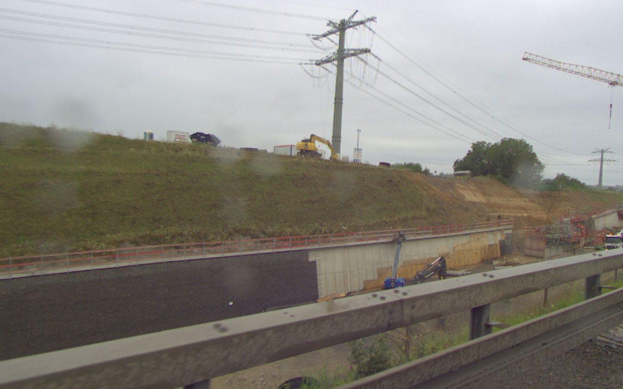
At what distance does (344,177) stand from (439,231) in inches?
630

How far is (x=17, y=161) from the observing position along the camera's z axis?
1745 inches

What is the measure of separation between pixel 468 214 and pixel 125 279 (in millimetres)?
56308

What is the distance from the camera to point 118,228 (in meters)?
41.7

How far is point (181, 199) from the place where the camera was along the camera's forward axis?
159ft

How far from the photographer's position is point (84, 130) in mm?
56121

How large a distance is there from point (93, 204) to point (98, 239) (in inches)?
202

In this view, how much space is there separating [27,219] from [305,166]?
3592 cm

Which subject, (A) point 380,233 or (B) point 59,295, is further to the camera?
(A) point 380,233

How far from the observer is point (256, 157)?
6257cm

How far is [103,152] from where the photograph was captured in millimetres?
50417

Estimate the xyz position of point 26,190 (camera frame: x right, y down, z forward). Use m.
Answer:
(-25.47, -0.29, 41.53)

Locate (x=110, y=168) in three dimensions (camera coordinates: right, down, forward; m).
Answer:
(-21.07, -2.63, 48.41)

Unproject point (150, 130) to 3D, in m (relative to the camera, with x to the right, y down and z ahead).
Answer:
(-24.65, -9.47, 70.76)

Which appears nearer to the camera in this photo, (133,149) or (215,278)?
(215,278)

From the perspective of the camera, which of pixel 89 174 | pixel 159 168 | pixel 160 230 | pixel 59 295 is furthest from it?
pixel 159 168

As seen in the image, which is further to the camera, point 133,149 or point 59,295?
point 133,149

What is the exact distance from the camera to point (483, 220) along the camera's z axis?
7518 centimetres

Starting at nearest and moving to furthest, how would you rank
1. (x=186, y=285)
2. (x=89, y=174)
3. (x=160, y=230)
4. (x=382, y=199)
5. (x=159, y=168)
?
(x=186, y=285) → (x=160, y=230) → (x=89, y=174) → (x=159, y=168) → (x=382, y=199)

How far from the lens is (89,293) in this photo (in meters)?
35.2

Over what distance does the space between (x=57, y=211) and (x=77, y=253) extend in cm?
552

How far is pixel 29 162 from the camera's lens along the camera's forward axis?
4489cm

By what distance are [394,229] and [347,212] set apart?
6.98 meters
